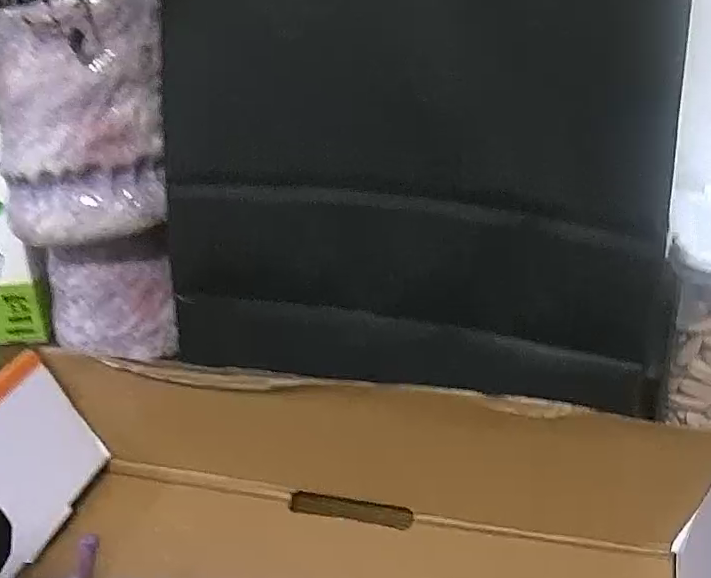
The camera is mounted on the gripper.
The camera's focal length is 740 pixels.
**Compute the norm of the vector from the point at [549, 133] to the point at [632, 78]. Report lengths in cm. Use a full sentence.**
The vector from the point at [549, 133] to the point at [632, 78] has a length of 4.5 cm.

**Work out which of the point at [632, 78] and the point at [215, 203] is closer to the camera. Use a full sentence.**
Of the point at [632, 78] and the point at [215, 203], the one in front from the camera's view is the point at [632, 78].

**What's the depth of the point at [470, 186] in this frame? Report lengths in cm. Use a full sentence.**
As far as I can tell, the point at [470, 186] is 34.0 cm from the camera.

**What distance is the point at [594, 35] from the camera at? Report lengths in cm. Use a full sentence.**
The distance from the camera to the point at [594, 35] is 28.7 cm.

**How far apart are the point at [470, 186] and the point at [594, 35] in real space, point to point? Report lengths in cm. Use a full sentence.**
The Euclidean distance from the point at [470, 186] to the point at [594, 35] measures 9.2 cm.

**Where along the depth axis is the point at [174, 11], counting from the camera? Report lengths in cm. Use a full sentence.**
The distance from the camera to the point at [174, 11] is 35.9 cm.

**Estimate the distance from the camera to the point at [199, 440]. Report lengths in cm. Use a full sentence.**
The camera is separated from the point at [199, 440] by 35.0 cm.

